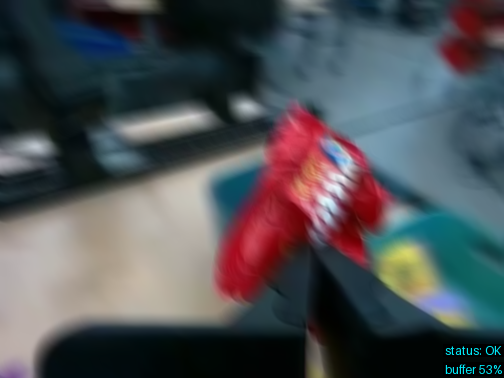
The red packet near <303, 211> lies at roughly 0.103 meters from the camera.
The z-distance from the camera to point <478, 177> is 2.188 meters.
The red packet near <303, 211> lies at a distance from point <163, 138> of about 0.499 meters.
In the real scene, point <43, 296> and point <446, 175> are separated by 2.412 meters, point to point.
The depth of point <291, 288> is 0.070 meters.
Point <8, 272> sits 0.357 meters from the camera.
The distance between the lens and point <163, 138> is 0.567 meters.
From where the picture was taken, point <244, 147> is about 0.595 meters away.
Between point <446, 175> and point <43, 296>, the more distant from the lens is point <446, 175>.
